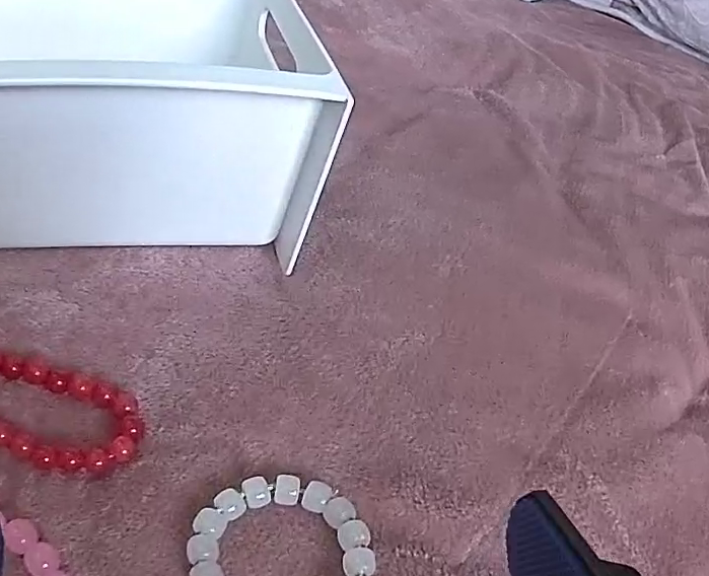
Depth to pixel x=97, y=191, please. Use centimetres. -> Approximately 24.1 cm
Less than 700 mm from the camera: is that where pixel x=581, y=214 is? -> Yes
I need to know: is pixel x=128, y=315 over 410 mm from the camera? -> No
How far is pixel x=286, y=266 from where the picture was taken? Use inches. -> Approximately 11.4 in
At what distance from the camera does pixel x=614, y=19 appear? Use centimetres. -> Approximately 81.1 cm
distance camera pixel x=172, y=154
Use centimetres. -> Approximately 23.9 cm
